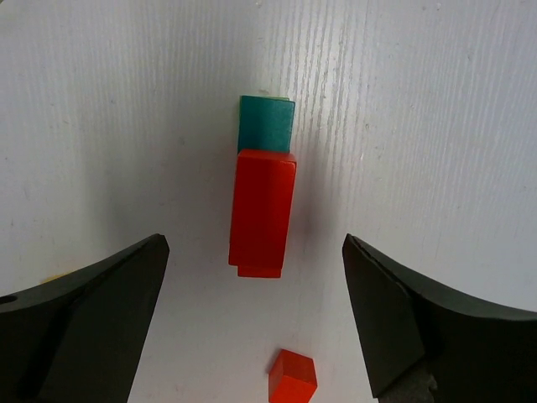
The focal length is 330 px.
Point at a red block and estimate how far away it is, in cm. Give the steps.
Pixel: (265, 172)
Edge pixels: (233, 211), (289, 216)
Apparent size = √((289 − 233)² + (216 − 211)²) = 56 px
Real size ≈ 2.4 cm
Depth = focal length × real size ÷ apparent size = 330 × 2.4 ÷ 56 = 14.1 cm
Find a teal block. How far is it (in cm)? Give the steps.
Pixel: (265, 125)
Edge pixels: (239, 123), (291, 126)
Apparent size = √((291 − 239)² + (126 − 123)²) = 52 px
Real size ≈ 2.5 cm
Depth = focal length × real size ÷ apparent size = 330 × 2.5 ÷ 52 = 15.9 cm
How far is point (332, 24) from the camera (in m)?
0.176
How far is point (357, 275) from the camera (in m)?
0.130
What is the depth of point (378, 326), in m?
0.105
